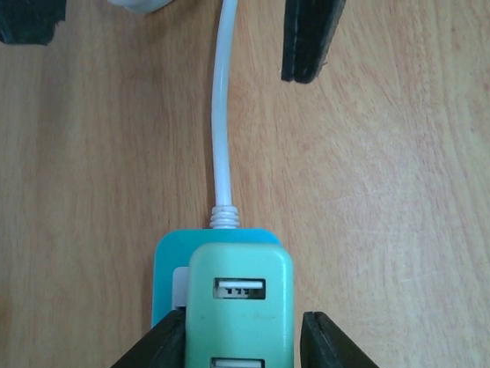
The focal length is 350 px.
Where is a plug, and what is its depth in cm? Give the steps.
Position in the image: (239, 317)
Edge pixels: (186, 331), (293, 331)
Size in pixels = 293 − 186 = 107 px
True size ≈ 2.5 cm
Depth = focal length × true size / size in pixels = 350 × 2.5 / 107 = 8.2 cm
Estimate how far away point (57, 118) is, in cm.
17.9
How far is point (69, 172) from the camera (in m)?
0.172
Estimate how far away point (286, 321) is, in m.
0.080
